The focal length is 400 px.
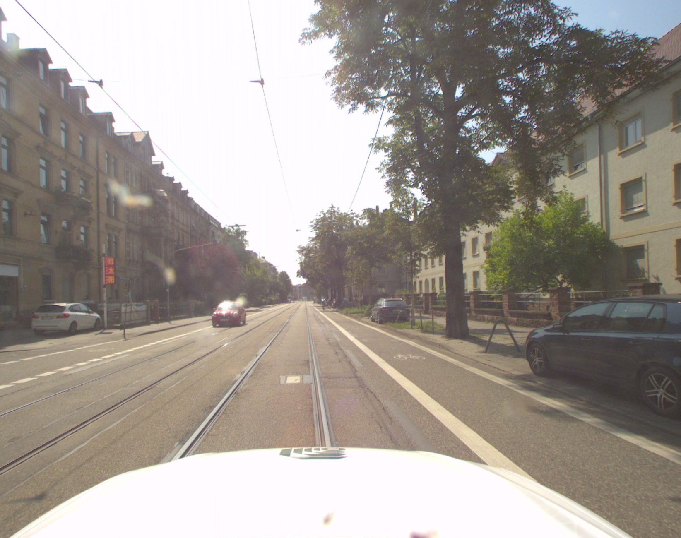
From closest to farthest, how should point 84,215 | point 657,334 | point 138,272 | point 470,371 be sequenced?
point 657,334
point 470,371
point 84,215
point 138,272

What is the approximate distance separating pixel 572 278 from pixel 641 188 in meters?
4.79

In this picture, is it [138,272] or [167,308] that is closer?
[167,308]

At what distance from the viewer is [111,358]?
10.3m

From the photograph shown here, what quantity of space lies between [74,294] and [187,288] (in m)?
27.4

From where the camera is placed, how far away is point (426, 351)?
11362 millimetres

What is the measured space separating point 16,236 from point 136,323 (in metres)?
8.24

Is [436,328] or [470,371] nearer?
[470,371]

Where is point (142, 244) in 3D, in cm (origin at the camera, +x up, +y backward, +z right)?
(250, -4031, -2077)

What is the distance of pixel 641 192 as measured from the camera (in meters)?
19.7

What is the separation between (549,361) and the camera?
7516 millimetres

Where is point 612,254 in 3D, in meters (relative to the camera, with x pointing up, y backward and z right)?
(0.61, -21.09, 13.20)

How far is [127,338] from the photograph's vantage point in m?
17.8

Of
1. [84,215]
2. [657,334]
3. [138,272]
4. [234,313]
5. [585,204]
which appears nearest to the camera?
[657,334]

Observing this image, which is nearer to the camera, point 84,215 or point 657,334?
point 657,334

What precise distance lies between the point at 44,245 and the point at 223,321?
12.9 metres

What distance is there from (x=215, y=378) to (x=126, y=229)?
34608 millimetres

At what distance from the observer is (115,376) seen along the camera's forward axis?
763 cm

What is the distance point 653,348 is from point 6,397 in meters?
9.43

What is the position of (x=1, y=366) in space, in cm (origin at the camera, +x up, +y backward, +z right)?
(-246, -948, -876)

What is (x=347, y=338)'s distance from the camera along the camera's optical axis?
598 inches

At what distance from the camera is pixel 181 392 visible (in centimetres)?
628

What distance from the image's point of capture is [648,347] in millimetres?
5450
